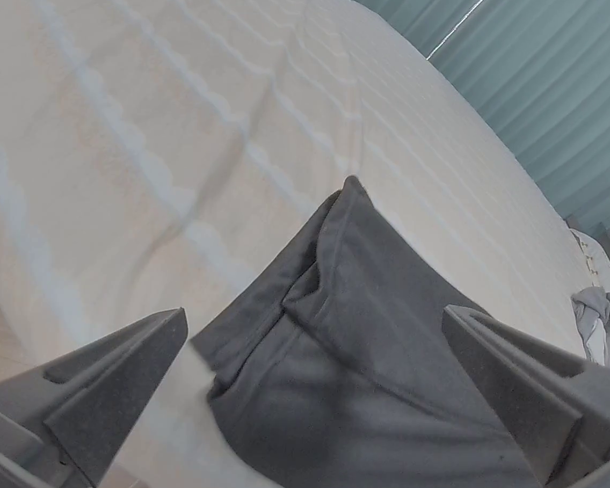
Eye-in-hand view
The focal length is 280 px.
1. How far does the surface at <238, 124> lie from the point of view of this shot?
Approx. 0.195 m.
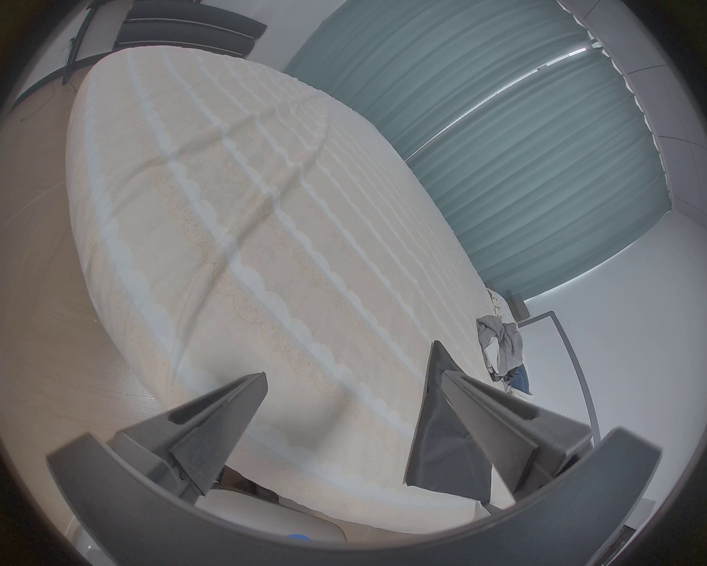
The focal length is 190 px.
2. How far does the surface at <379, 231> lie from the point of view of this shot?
Approx. 0.337 m.
